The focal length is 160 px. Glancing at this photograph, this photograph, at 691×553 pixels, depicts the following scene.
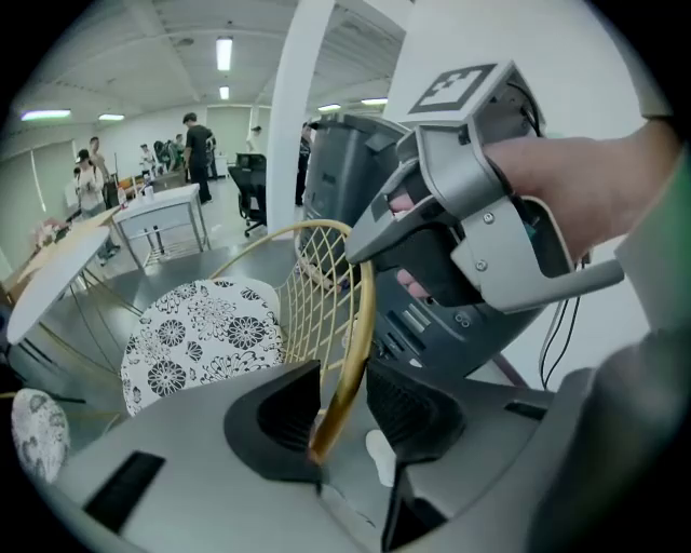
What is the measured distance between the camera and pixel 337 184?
0.765 m

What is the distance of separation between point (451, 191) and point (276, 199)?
1559 mm

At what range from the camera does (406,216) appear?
0.111 metres

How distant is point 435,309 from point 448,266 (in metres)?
0.469

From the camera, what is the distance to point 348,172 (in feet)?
2.315

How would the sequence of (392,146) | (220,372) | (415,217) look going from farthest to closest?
(392,146), (220,372), (415,217)

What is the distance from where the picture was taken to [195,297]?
345 millimetres

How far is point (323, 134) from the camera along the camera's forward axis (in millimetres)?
722

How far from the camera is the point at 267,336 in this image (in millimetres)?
341

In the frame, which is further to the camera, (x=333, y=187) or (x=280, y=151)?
(x=280, y=151)

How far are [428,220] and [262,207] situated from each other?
80.89 inches

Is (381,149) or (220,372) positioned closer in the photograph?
(220,372)

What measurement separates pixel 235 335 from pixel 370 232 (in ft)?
1.232

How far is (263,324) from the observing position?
354mm

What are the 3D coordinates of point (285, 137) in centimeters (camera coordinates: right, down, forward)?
(-46.2, -108.0, 99.1)

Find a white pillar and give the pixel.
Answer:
[298, 97]

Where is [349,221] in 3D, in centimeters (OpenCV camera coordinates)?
(2.1, -30.9, 88.0)

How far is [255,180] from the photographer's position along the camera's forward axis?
140.8 centimetres
